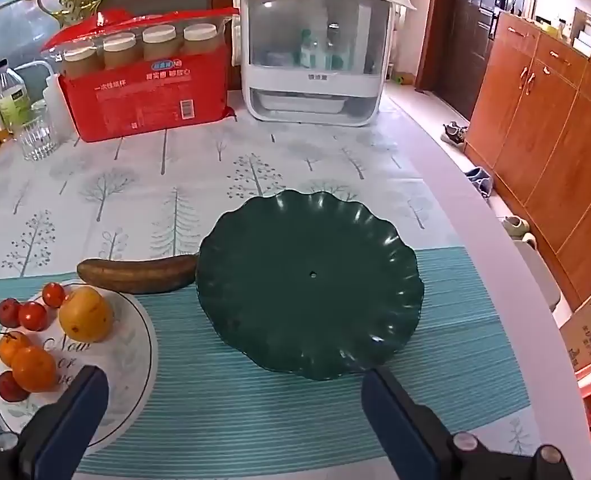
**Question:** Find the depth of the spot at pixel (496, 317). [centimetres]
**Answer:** 36.8 cm.

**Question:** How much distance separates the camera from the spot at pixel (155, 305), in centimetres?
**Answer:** 33.2 cm.

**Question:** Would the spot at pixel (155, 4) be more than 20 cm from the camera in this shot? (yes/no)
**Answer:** Yes.

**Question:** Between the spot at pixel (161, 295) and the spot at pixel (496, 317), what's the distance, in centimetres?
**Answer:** 39.7 cm.

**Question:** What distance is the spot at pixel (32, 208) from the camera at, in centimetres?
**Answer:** 41.6 cm.

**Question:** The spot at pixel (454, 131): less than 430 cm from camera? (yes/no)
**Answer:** Yes.

